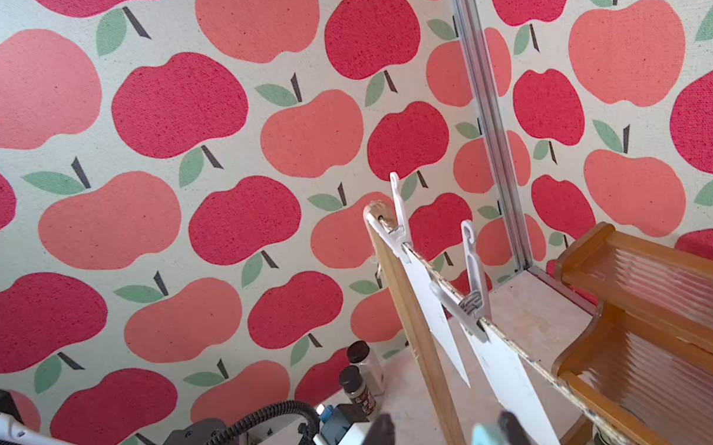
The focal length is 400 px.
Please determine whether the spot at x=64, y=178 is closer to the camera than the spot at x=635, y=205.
No
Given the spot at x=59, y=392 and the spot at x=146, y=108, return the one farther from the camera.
Looks like the spot at x=59, y=392.
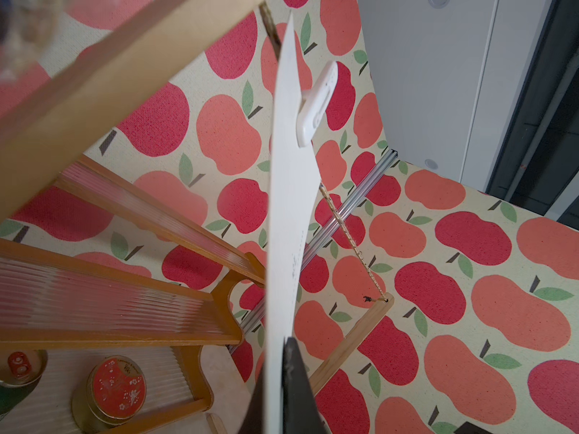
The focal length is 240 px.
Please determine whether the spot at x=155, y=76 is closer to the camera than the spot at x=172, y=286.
Yes
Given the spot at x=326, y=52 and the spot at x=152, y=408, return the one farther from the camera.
Looks like the spot at x=326, y=52.
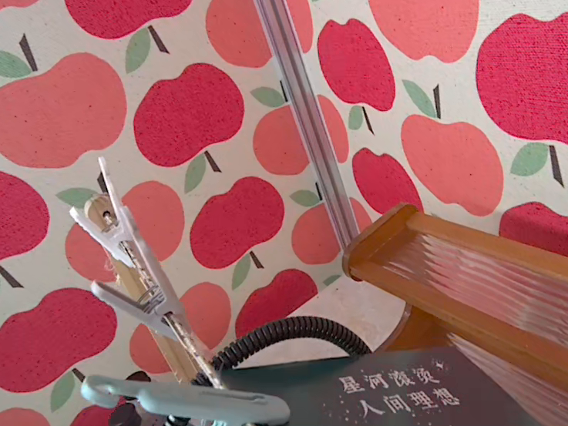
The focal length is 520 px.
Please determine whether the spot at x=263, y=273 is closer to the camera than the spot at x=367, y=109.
No
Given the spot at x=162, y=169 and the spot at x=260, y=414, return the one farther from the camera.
Looks like the spot at x=162, y=169.
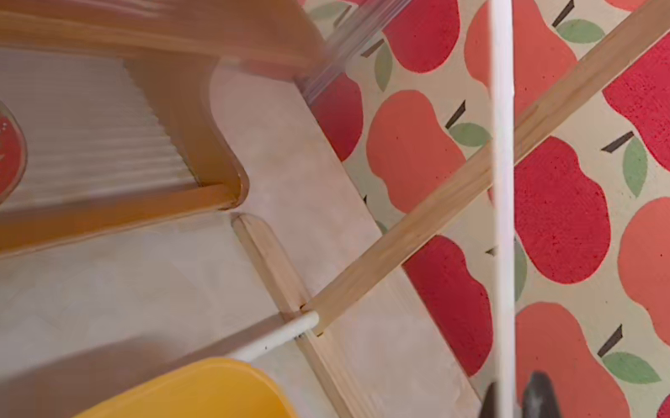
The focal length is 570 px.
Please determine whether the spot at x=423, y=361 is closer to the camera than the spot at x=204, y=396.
No
